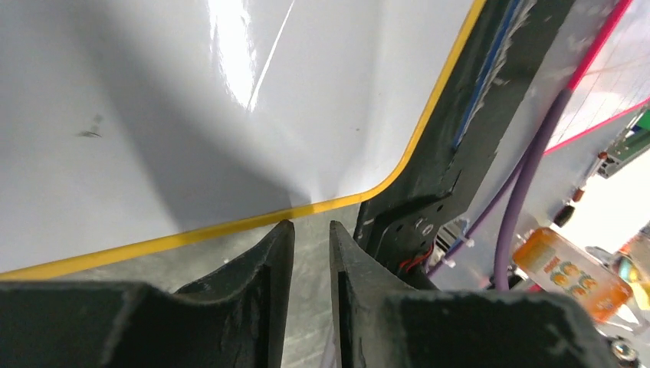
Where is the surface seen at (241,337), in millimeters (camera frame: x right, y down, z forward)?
(-15, 28, 61)

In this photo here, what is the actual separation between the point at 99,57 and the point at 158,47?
0.52 inches

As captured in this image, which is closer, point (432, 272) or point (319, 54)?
point (319, 54)

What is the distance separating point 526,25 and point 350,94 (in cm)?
10.8

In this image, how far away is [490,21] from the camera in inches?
5.96

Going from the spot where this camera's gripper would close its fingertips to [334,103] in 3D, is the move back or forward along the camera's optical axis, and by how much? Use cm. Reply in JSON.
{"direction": "back", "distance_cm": 2.2}

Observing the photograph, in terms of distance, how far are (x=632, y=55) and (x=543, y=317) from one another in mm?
373

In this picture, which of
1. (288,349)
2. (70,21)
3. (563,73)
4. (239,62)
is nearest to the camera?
(70,21)

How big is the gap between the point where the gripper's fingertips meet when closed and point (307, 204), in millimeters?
12

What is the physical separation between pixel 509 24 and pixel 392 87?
71mm

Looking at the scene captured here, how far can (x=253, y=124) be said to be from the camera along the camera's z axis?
113 mm

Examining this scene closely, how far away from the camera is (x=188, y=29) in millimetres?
84

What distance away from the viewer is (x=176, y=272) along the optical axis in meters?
0.14

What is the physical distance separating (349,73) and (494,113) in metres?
0.13

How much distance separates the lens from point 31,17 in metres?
0.07

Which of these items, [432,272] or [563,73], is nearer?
[563,73]

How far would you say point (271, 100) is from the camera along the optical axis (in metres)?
0.11

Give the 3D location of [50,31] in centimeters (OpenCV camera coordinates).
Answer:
(-5.9, -3.3, 7.0)

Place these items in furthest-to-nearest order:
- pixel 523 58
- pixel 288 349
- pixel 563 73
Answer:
pixel 288 349 > pixel 563 73 > pixel 523 58

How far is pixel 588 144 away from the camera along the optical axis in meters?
0.41

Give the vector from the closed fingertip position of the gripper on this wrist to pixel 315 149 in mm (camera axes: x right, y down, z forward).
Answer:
(3, -32, -12)

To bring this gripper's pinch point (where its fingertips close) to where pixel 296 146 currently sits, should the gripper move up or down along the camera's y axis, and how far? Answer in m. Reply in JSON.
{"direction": "up", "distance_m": 0.033}

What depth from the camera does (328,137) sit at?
0.448 feet

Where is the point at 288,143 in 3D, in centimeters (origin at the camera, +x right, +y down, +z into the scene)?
(-1.4, -1.6, 12.7)

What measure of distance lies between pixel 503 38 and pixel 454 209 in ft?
0.48

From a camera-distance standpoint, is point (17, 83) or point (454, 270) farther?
point (454, 270)

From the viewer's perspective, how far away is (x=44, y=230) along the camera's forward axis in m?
0.09
